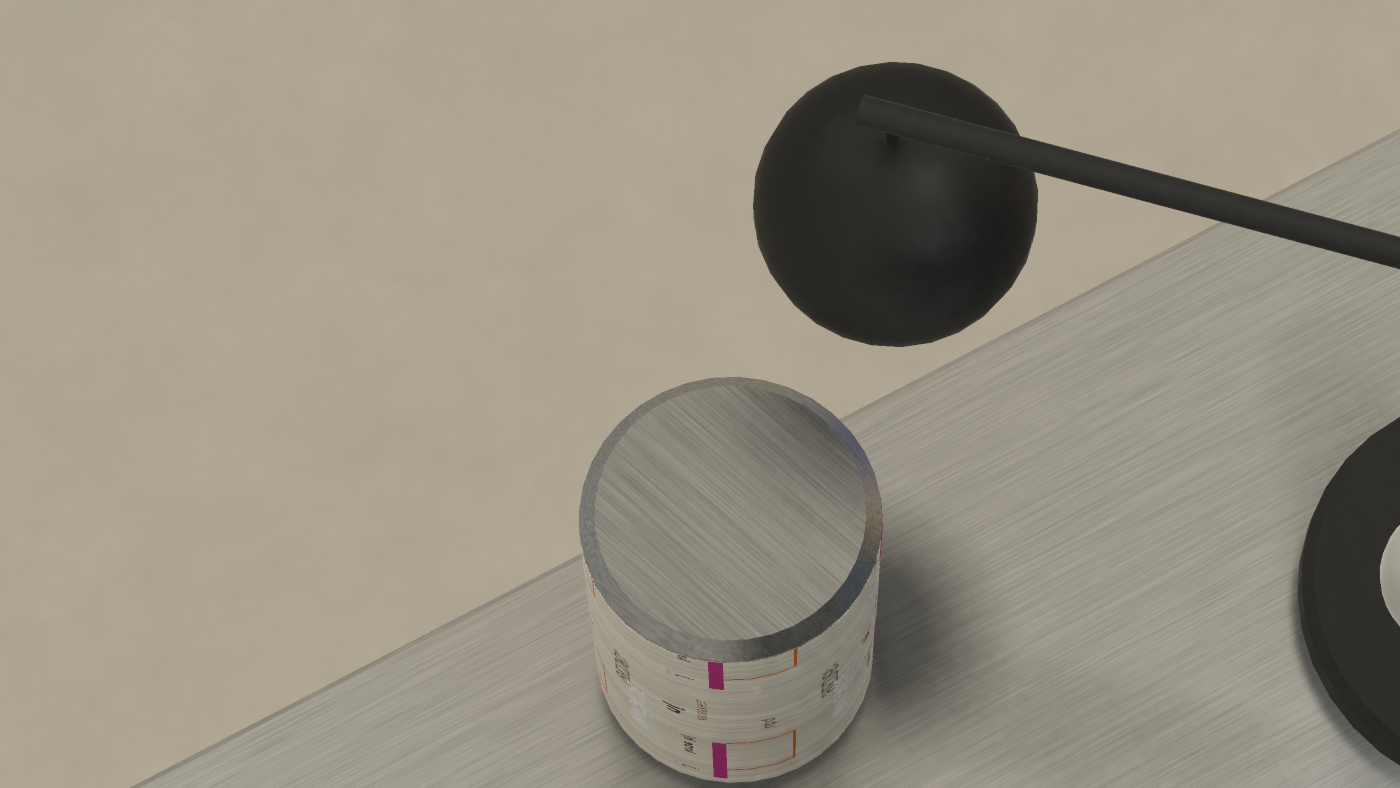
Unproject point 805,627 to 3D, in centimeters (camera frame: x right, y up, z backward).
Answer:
(2.5, -5.6, -93.0)

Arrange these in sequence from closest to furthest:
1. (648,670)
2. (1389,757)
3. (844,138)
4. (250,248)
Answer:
(844,138), (648,670), (1389,757), (250,248)

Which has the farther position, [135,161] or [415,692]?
[135,161]

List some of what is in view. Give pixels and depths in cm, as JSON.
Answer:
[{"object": "can", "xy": [732, 576], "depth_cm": 93.3}]

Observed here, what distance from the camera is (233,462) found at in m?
1.842

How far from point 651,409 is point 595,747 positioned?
123 mm

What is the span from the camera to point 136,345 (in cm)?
186.6

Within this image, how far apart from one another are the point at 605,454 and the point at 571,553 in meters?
0.877

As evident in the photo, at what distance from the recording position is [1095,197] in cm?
188.6

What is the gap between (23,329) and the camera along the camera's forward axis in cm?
187.0

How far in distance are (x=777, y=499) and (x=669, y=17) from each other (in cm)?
101.1

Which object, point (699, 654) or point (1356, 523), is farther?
point (1356, 523)

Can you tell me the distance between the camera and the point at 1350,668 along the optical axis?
1.022m

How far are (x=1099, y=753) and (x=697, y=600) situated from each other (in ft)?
0.499

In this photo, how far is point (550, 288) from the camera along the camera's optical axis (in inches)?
73.75

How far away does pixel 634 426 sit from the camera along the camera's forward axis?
948 millimetres

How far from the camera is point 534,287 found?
73.76 inches

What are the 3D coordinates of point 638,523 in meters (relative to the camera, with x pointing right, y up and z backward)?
(-0.015, -0.031, -0.939)
